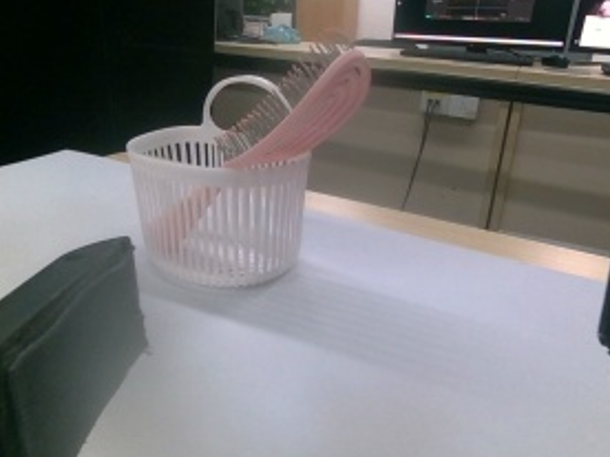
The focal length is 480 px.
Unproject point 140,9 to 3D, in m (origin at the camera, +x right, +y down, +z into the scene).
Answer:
(-0.483, -0.644, 1.417)

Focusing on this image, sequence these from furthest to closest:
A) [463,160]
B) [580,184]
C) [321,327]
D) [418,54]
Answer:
[418,54] > [463,160] > [580,184] > [321,327]

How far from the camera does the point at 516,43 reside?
5.194ft

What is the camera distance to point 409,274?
378mm

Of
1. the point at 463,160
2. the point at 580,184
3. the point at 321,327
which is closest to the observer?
the point at 321,327

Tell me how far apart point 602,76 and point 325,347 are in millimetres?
1267

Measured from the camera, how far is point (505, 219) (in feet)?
4.82

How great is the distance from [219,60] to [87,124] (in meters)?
0.56

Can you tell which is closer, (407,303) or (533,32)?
(407,303)

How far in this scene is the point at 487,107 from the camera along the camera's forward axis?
1363mm

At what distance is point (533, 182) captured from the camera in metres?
1.38

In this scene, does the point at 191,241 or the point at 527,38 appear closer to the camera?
the point at 191,241

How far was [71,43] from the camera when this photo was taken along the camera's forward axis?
5.010 ft

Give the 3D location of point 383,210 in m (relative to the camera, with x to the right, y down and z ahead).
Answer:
(0.092, -0.021, 0.558)

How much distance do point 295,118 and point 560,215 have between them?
1.33 m

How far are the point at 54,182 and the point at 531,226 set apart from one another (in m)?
1.31

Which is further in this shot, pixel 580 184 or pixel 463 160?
pixel 463 160

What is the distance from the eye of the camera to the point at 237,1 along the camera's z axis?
216.3 centimetres

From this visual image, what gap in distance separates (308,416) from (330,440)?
0.062 feet

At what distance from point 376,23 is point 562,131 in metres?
2.37

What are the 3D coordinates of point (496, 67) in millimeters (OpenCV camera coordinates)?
(565, -476, 1379)

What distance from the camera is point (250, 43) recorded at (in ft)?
6.09

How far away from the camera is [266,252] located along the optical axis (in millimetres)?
347
